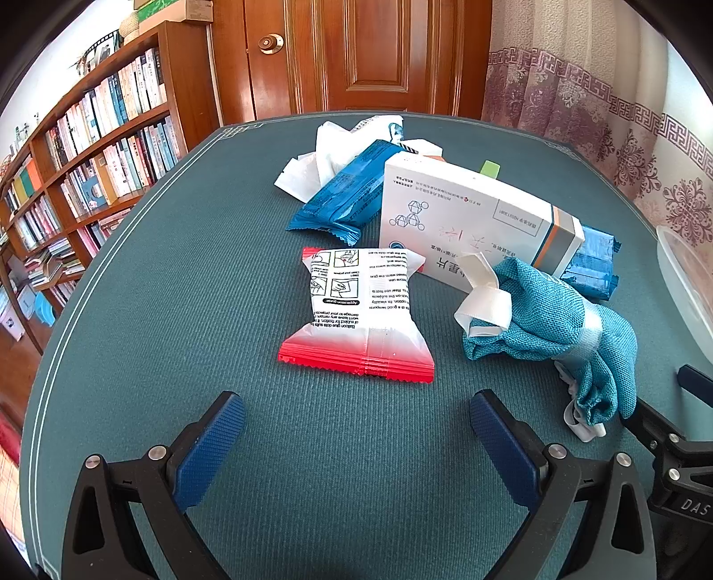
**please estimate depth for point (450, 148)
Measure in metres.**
0.291

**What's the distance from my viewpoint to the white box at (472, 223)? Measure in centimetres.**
11.6

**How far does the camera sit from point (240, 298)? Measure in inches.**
5.9

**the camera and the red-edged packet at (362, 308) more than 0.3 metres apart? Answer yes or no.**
No

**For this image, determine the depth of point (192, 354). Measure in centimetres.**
12.7

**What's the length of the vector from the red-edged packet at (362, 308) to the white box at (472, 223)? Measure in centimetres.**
6.5

